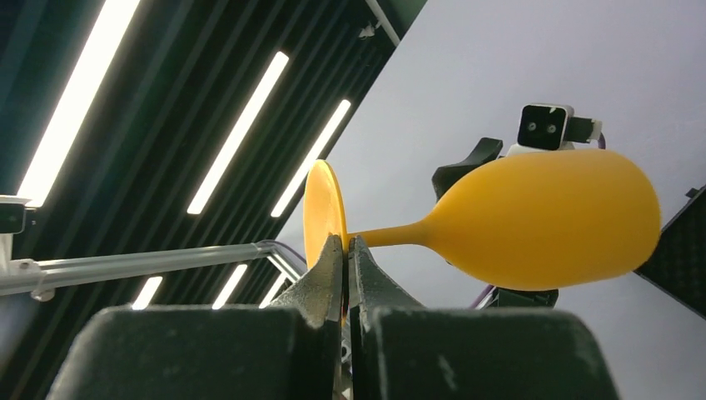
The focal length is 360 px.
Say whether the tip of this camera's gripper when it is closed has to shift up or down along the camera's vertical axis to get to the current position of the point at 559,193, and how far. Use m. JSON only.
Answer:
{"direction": "up", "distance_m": 0.020}

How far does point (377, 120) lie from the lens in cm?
92.4

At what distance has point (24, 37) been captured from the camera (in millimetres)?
1318

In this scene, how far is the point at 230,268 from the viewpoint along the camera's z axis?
3089mm

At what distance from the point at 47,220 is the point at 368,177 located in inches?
68.49

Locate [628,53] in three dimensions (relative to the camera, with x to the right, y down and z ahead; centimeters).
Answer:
(54.8, -29.1, 70.3)

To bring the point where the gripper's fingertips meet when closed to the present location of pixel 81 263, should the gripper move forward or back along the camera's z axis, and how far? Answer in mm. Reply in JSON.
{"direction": "forward", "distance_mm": 425}

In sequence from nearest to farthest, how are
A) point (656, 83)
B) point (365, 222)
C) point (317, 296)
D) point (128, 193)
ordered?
point (317, 296), point (656, 83), point (365, 222), point (128, 193)

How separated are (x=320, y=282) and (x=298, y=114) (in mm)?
2513

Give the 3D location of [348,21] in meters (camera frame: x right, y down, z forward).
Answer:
(-0.018, -1.173, 2.339)

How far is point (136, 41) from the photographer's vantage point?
1599 mm

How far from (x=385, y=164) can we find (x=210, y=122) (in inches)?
59.19

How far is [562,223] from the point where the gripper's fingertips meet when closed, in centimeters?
9.3

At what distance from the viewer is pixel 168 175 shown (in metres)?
2.054

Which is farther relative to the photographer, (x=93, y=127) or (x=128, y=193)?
(x=128, y=193)

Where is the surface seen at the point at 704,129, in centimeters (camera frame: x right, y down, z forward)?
(64.4, -13.0, 65.2)

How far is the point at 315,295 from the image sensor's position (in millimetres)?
85

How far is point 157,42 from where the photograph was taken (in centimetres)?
165.9

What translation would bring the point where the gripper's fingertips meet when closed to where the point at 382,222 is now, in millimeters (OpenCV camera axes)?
(81, 36, 762)

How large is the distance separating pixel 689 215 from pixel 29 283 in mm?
1048

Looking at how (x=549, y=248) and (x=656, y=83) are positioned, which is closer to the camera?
(x=549, y=248)

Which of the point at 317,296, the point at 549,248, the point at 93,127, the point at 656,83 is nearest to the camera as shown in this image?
the point at 317,296

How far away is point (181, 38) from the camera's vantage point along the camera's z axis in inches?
67.96

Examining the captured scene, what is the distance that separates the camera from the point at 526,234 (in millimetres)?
156

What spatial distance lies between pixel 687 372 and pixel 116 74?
2124 millimetres

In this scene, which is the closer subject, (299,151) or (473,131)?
(473,131)

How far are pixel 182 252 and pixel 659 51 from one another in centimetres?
103.9
